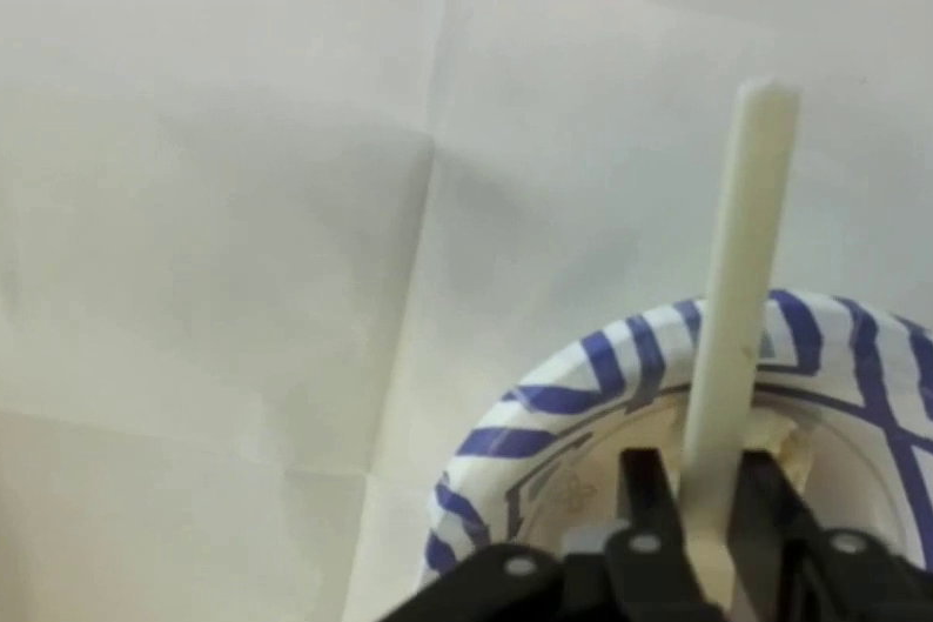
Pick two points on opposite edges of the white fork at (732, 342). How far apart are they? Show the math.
True span ≈ 1.1 cm
Endpoints: (699, 337), (759, 346)
Apparent span = √((759 - 699)² + (346 - 337)²) = 61 px
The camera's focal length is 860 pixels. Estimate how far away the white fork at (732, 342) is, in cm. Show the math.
Depth = focal length × true span / apparent span = 860 × 1.1 / 61 = 15.5 cm
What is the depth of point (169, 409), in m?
0.192
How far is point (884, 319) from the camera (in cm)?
17.5
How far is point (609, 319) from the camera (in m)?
0.203
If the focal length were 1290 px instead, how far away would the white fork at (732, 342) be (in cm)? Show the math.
Depth = focal length × true span / apparent span = 1290 × 1.1 / 61 = 23.3 cm
